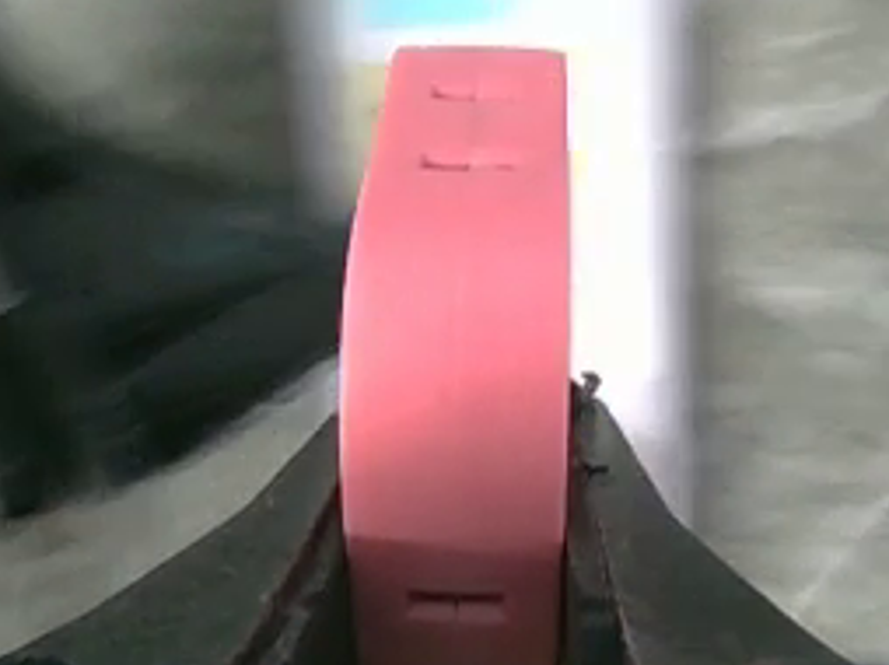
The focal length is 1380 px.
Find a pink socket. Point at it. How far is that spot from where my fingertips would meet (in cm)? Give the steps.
Where the fingertips would meet: pixel (474, 427), depth ≈ 14.9 cm
Pink socket: pixel (453, 299), depth ≈ 10.6 cm
Ahead = object depth - fingertip depth = 10.6 - 14.9 = -4.3 cm
Right of the fingertips ≈ 0.0 cm
Down from the fingertips ≈ -1.5 cm
Distance = √(ahead² + right² + down²) = √((-4.3)² + 0.0² + (-1.5)²) = 4.6 cm
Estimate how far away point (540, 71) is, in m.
0.128
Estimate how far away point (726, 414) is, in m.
0.341
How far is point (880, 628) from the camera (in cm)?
34.5
